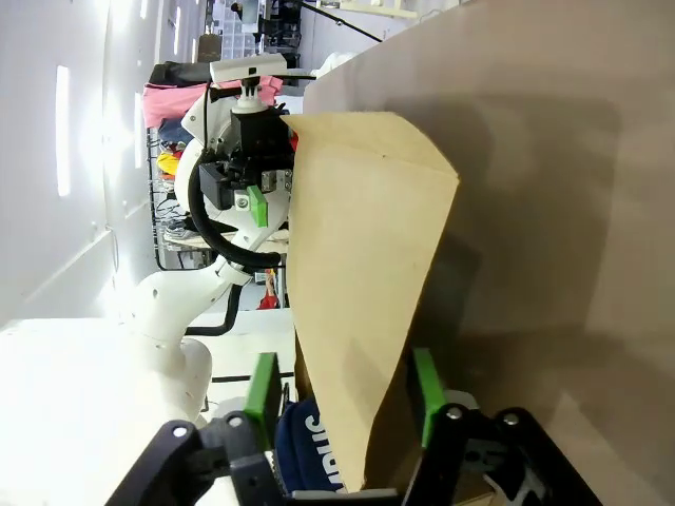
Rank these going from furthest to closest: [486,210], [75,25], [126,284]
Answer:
[126,284] → [75,25] → [486,210]

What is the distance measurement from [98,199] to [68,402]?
2724 millimetres

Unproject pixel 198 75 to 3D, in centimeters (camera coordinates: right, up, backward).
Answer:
(-68.3, 90.7, -163.3)

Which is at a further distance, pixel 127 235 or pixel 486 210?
pixel 127 235

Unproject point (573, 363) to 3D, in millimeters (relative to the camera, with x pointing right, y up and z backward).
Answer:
(98, -43, -135)

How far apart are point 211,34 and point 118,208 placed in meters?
4.356

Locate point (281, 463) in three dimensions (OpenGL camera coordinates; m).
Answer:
(-0.054, -0.192, -0.324)

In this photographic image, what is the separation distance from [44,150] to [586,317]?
10.862 ft

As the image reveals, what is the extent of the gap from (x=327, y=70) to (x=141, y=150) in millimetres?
4699

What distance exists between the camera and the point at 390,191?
145 mm

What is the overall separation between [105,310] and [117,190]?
1.425 meters

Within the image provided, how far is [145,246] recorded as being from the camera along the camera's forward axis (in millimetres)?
4886

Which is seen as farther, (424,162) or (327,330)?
(327,330)

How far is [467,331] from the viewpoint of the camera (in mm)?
221

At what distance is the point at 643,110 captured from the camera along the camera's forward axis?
0.091 meters

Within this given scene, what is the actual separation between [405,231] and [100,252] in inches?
161.70

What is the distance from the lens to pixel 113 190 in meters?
3.765

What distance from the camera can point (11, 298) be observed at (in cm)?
184.3

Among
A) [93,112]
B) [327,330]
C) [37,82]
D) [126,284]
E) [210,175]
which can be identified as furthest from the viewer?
[126,284]

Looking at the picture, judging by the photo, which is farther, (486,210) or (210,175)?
(210,175)

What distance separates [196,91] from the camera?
162.2 cm

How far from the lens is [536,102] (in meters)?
0.145

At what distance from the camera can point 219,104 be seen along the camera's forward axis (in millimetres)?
375
